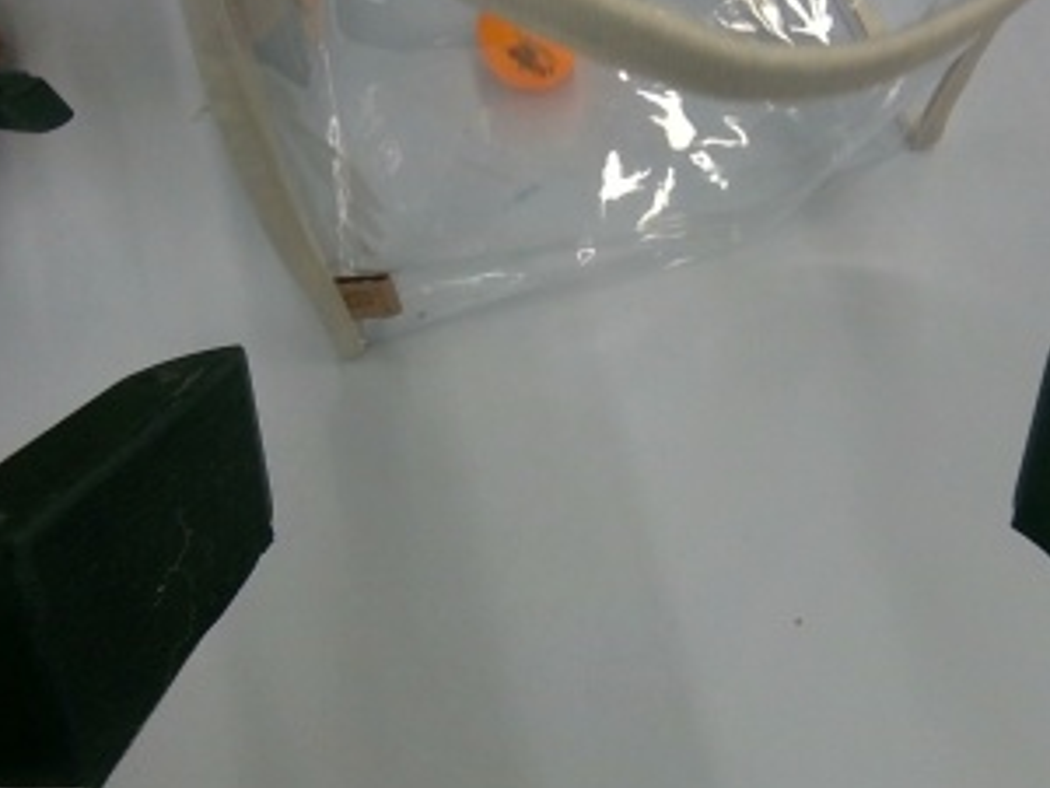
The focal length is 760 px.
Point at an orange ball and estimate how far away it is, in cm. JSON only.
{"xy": [530, 61], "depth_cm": 31.2}
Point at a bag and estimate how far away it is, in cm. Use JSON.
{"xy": [512, 131], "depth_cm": 30.7}
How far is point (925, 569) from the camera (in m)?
0.275
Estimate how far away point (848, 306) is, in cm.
29.3
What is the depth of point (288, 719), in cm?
27.1
